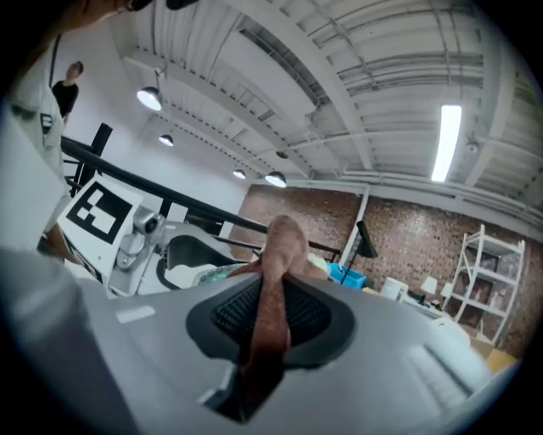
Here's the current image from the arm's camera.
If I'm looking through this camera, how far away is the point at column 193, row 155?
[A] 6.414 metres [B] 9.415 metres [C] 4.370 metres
[C]
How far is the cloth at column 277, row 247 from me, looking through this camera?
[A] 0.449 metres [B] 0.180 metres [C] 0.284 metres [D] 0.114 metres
[D]
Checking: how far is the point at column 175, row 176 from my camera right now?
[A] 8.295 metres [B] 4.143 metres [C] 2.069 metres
[B]
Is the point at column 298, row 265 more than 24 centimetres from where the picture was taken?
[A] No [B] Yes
[A]
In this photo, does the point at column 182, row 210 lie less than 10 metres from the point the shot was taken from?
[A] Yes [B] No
[A]
